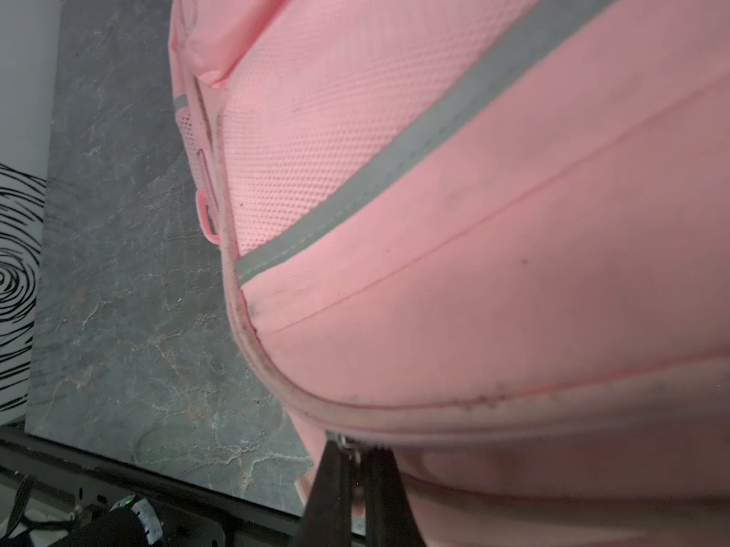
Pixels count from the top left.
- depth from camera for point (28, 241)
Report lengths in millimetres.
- Approximately 427 millimetres.
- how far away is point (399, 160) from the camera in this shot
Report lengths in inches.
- Approximately 2.9 inches.
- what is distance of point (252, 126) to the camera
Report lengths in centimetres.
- 10.4 centimetres or so.
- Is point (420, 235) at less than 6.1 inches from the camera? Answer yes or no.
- Yes
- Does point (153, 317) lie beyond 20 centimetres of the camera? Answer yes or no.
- Yes
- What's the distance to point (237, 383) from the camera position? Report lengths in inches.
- Point (237, 383) sits about 9.8 inches away.
